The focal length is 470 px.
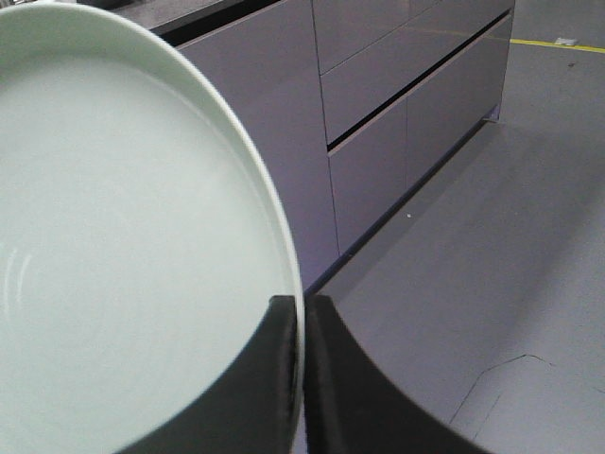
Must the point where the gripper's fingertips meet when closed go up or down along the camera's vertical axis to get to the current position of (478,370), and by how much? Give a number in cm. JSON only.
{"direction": "down", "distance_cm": 37.6}

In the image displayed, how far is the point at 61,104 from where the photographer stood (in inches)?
6.18

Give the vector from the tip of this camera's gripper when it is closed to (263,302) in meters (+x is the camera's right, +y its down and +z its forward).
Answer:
(-0.011, -0.003, 0.018)

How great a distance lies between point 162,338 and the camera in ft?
0.485

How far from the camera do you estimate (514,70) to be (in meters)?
2.544

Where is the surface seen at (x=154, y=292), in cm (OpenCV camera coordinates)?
(-4.6, 2.6, 14.9)

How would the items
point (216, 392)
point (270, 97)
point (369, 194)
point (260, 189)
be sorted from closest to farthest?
point (216, 392) < point (260, 189) < point (270, 97) < point (369, 194)

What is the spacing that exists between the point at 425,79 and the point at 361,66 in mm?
379

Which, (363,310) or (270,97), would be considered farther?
(363,310)

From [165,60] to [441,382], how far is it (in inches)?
48.03

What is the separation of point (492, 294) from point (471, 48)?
2.860 feet

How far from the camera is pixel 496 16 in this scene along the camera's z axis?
1746mm

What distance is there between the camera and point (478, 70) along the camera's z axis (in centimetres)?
178.3

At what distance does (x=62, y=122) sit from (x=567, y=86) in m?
2.644

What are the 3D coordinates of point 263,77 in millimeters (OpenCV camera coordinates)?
(-76, -274, 951)

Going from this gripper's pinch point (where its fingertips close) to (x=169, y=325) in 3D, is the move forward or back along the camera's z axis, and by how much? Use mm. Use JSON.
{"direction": "forward", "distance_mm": 27}

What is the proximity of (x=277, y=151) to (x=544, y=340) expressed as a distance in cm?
86.2

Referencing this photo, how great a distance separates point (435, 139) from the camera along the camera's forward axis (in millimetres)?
1698

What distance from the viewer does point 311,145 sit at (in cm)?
114.7

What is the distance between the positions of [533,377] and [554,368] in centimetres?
6.2

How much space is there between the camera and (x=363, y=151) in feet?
4.418

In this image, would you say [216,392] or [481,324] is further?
[481,324]

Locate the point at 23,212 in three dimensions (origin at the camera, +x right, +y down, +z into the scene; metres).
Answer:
(-0.095, 0.000, 0.161)

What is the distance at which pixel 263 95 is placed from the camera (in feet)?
3.172

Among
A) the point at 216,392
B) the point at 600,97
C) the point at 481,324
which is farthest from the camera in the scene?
the point at 600,97

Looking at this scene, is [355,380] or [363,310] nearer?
[355,380]

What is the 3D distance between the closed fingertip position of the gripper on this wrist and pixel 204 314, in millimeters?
38
